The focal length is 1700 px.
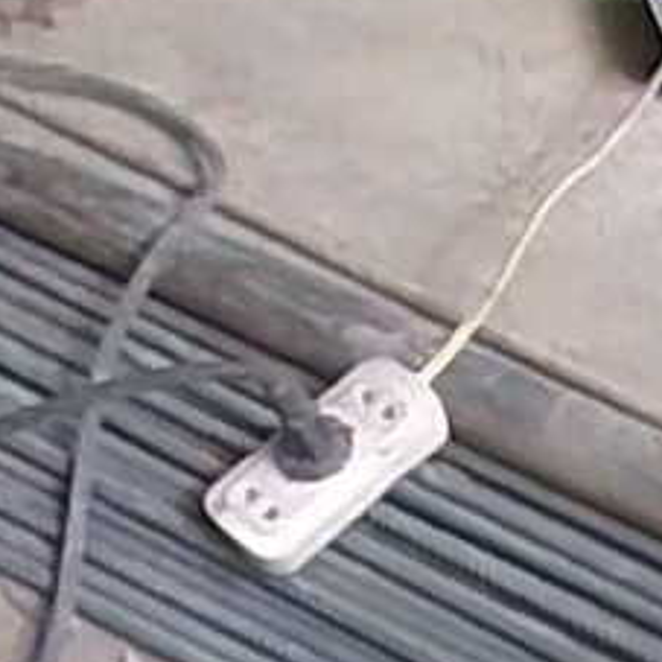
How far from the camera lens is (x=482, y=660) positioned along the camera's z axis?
0.778m

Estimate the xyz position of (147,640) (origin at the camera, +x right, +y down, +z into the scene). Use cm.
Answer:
(-8.7, 14.8, 81.7)

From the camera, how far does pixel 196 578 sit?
824 mm

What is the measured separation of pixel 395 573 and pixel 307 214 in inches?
10.65

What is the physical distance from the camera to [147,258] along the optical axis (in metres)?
0.910

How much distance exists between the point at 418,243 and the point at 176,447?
0.693ft

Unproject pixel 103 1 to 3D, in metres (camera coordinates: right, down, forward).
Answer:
(-0.149, -0.217, 1.163)

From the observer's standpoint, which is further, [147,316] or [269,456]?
[147,316]

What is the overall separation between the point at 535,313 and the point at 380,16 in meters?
0.267

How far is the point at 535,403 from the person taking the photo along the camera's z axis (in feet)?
2.742

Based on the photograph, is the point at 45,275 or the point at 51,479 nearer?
the point at 51,479

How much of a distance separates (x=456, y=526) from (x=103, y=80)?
436 mm

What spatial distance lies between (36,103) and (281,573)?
40.7 centimetres

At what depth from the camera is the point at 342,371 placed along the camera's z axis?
2.870 ft

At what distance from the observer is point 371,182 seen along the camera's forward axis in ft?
3.289

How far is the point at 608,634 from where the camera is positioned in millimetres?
777

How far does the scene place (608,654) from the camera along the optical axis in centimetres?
77.0

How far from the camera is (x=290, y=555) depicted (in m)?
0.804

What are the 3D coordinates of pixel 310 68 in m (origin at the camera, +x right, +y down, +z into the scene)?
(-0.012, -0.163, 1.076)

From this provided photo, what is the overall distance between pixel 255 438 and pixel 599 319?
0.207 m

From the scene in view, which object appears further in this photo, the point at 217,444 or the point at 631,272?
the point at 631,272
